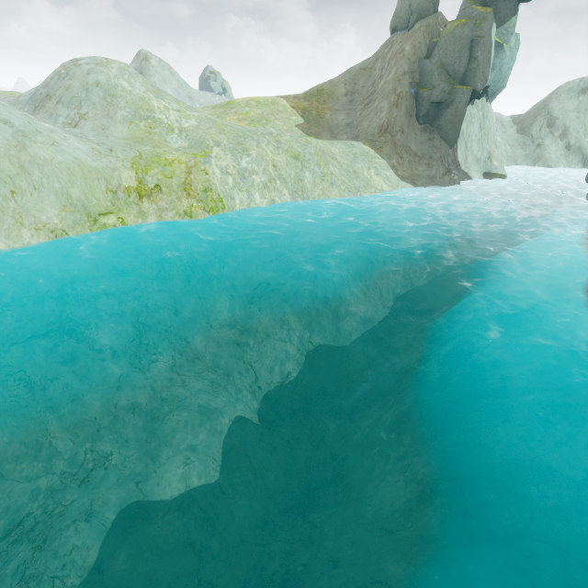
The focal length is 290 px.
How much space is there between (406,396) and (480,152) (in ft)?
116

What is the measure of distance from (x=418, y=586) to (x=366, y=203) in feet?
71.1

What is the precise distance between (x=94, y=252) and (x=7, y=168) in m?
4.79

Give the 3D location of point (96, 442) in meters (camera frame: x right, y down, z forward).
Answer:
(-6.98, 5.26, 10.41)

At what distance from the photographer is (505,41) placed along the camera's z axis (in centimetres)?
2934

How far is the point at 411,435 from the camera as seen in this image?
1071cm

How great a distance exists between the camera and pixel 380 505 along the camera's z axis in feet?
33.5

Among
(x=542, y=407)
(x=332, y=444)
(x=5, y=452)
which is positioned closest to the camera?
(x=542, y=407)

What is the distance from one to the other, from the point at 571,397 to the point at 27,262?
1946 centimetres

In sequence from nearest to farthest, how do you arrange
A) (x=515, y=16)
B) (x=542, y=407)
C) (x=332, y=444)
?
(x=542, y=407), (x=332, y=444), (x=515, y=16)

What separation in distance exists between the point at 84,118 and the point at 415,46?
1242 inches

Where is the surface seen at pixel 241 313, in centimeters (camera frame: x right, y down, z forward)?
(-288, 108, 1600)

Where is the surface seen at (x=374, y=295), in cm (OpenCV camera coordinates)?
(552, 9, 2019)

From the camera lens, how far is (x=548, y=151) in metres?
46.9

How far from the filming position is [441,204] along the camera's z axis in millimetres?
28188

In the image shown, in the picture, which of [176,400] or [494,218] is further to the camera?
[494,218]

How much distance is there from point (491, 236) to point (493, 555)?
101 feet

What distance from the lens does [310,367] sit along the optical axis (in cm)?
1700

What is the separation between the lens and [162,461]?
1055 cm

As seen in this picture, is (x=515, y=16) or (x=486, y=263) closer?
(x=486, y=263)

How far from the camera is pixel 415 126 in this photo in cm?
3038

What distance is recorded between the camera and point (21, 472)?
9.70 meters

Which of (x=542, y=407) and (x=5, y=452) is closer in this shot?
(x=542, y=407)
